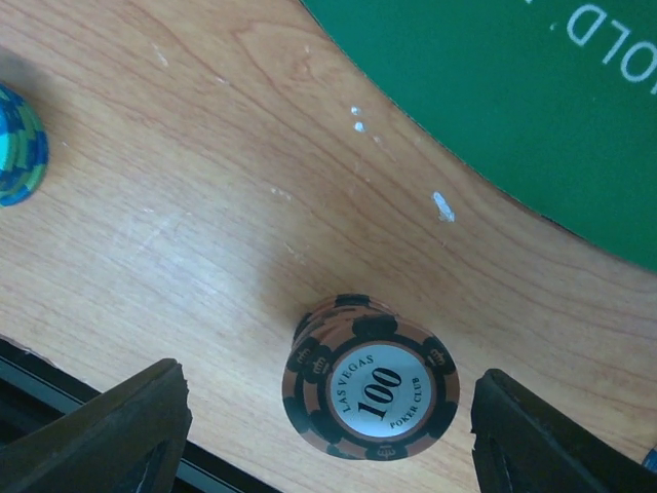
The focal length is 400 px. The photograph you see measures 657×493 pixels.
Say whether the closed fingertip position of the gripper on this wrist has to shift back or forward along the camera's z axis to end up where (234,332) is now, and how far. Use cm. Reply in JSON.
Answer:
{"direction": "forward", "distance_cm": 4.0}

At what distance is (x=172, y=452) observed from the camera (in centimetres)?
8.8

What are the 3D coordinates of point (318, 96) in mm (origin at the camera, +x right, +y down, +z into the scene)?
(-3, -45, 121)

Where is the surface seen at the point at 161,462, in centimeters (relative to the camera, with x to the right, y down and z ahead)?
(-3.5, 4.5, 8.3)

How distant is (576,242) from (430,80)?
0.066 meters

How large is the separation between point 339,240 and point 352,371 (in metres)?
0.043

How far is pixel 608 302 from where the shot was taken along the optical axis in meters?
0.125

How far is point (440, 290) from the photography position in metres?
0.128

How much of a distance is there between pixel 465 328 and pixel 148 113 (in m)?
0.122

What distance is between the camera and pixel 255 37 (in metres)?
0.119

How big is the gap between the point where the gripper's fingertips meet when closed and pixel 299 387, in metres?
0.012

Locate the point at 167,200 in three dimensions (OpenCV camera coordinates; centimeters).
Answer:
(-5.2, -1.5, 13.0)

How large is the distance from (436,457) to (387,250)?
2.94 inches

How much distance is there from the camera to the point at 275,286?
132mm

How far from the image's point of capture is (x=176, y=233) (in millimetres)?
131

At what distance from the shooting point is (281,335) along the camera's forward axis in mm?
134

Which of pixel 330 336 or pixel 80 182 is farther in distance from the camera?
pixel 80 182

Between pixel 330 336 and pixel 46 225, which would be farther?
pixel 46 225

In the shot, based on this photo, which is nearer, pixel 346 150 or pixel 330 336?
pixel 330 336

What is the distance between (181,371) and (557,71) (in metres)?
0.128

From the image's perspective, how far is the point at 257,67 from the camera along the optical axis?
0.121m

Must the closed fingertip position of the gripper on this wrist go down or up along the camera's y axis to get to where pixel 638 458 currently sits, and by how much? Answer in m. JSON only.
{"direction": "down", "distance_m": 0.037}

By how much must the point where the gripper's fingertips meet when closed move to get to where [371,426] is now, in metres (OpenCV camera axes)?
(0.010, 0.012, 0.006)

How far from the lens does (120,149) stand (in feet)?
0.420
